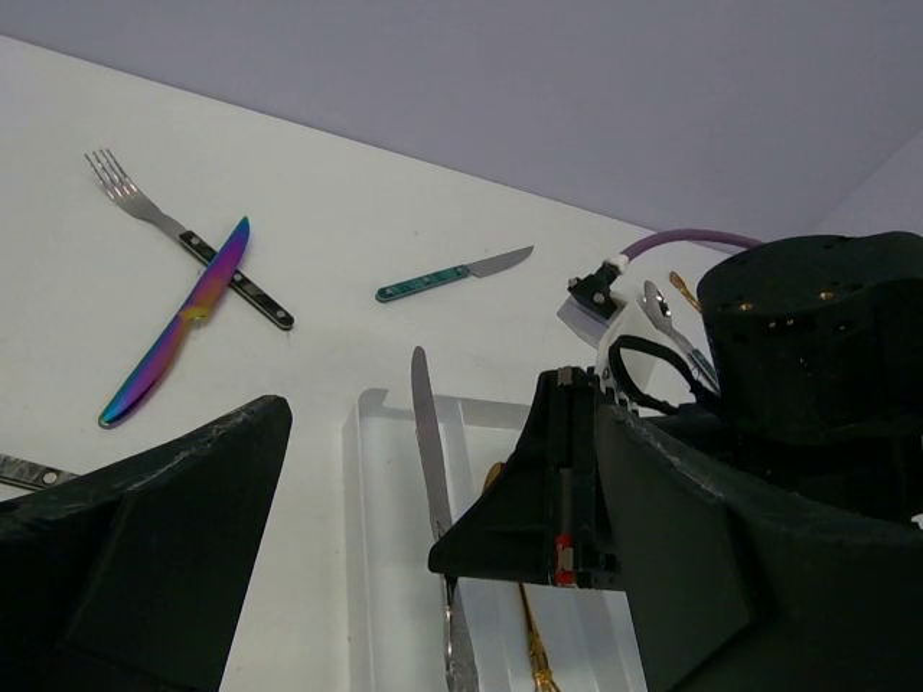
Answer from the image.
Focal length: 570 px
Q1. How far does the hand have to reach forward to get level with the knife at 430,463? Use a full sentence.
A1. Along the gripper's pointing direction, the knife at 430,463 lies ahead of the fingertips by 4.3 inches.

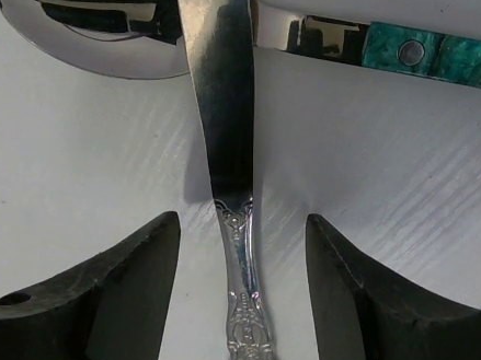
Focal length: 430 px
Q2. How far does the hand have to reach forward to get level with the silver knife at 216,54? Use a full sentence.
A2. Along the gripper's pointing direction, the silver knife at 216,54 lies ahead of the fingertips by 0.8 inches.

